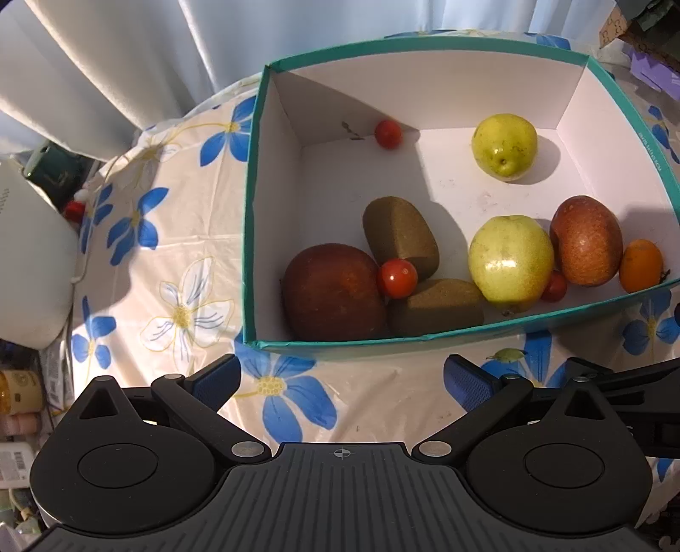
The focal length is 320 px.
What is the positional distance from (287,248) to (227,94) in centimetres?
29.1

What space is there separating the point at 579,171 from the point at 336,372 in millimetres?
302

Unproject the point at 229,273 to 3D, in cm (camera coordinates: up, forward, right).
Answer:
(0.6, 26.7, -9.6)

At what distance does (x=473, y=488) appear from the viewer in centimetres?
4.7

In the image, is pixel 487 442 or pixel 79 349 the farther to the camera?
pixel 79 349

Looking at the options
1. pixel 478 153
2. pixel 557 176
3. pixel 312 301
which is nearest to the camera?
pixel 312 301

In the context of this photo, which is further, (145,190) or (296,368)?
(145,190)

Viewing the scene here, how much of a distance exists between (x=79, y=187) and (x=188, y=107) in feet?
0.724

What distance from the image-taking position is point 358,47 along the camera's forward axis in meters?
0.188

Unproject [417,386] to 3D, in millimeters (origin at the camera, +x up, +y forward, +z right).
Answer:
(-77, 216, 56)

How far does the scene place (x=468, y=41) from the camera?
17.7 cm

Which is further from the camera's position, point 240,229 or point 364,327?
point 240,229

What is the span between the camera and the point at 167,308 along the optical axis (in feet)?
0.880

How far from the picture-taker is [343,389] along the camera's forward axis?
22.4cm

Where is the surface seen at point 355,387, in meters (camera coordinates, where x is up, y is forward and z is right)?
(-0.078, 0.223, 0.012)

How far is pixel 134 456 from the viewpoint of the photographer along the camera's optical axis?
5.0 cm

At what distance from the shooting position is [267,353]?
0.236 m

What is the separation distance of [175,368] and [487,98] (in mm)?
374

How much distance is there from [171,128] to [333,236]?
29.5cm

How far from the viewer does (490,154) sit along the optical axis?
0.690 ft

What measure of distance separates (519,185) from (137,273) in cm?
38.8

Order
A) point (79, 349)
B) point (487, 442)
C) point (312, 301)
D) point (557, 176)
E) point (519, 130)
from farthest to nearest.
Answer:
point (79, 349)
point (557, 176)
point (519, 130)
point (312, 301)
point (487, 442)

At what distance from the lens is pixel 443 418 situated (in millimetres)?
206
